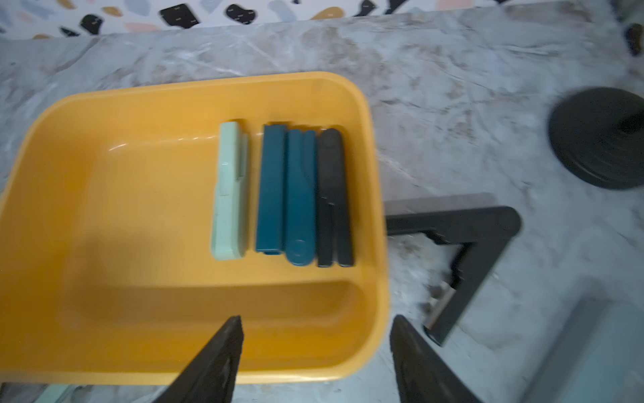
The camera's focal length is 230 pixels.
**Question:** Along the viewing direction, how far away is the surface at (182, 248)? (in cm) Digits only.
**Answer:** 25.8

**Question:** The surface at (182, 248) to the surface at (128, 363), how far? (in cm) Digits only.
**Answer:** 10.6

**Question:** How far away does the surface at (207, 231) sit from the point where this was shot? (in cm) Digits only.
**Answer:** 26.1

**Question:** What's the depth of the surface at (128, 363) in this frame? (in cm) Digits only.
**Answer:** 17.8

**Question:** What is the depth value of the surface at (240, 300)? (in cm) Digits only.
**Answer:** 23.8

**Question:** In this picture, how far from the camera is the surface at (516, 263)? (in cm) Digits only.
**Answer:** 23.1

